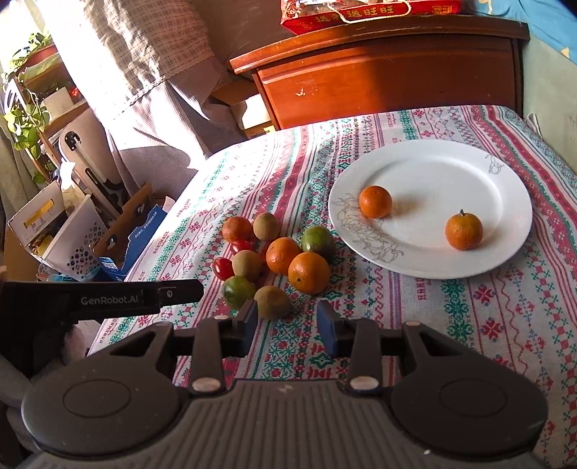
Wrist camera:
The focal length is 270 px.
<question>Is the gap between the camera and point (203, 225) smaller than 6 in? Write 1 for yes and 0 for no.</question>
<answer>0</answer>
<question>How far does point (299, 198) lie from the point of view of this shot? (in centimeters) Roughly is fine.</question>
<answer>Roughly 30 cm from the viewpoint.</answer>
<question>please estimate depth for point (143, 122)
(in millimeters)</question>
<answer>I'd say 538 mm.</answer>
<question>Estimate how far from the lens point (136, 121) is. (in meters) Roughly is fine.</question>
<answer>It's roughly 0.53 m from the lens.</answer>
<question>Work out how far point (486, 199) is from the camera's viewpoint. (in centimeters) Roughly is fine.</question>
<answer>20 cm or so.</answer>
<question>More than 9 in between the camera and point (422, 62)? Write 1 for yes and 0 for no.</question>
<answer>1</answer>
